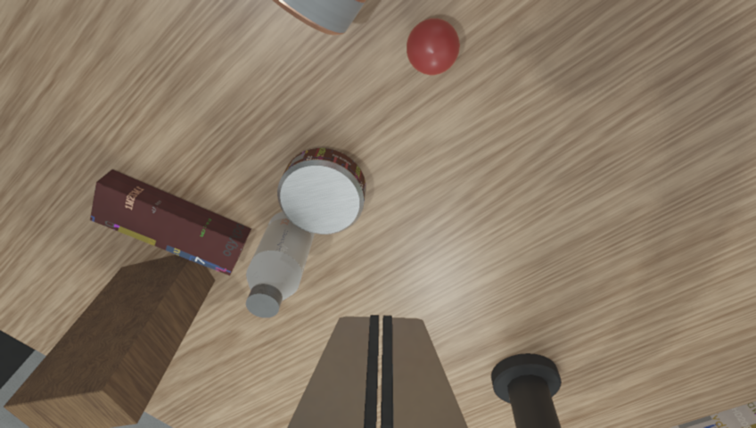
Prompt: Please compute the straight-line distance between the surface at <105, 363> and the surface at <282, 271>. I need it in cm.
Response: 17.1

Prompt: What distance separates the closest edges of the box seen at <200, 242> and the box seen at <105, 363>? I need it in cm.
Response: 1.1

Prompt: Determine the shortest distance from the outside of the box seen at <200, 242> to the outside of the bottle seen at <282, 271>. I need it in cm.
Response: 1.9

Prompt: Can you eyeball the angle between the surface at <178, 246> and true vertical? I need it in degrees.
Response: 90

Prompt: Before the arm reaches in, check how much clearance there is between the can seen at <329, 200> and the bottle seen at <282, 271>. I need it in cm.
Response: 0.6

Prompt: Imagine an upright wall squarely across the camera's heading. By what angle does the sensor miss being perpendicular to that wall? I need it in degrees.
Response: 33

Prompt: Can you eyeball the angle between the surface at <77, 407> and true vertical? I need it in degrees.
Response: 90

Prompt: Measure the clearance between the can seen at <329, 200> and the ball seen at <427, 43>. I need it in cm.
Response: 10.8

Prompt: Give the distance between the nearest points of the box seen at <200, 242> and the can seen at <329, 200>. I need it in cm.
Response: 6.3

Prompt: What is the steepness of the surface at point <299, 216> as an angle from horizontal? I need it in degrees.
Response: 0

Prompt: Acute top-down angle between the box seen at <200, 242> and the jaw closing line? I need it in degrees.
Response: 27

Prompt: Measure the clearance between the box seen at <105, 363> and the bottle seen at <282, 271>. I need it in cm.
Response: 9.6

